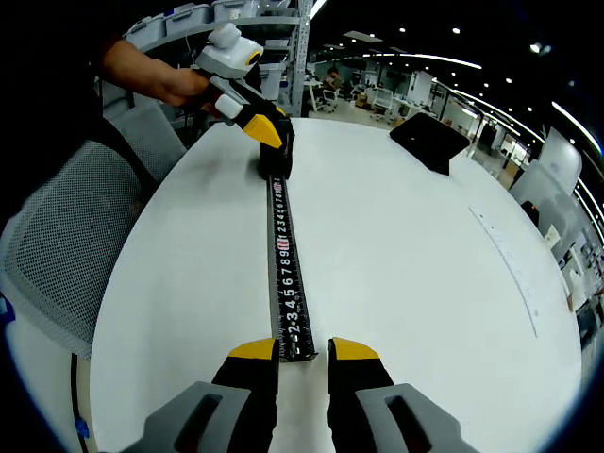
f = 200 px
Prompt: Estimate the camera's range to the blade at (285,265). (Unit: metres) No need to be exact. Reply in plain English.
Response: The photo places the blade at (285,265) at a depth of 0.17m.

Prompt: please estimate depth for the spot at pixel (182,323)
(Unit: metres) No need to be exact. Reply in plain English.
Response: The spot at pixel (182,323) has a depth from the camera of 0.13m.

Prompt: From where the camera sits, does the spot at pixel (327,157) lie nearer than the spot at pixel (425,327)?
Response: nope

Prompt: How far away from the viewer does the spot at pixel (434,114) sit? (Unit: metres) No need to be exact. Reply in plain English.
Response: The distance from the camera to the spot at pixel (434,114) is 3.39m.

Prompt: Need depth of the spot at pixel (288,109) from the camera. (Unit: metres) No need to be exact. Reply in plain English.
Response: The distance from the camera to the spot at pixel (288,109) is 0.86m.

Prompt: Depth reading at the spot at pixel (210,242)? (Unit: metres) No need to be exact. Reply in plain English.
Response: The distance between the camera and the spot at pixel (210,242) comes out to 0.19m.

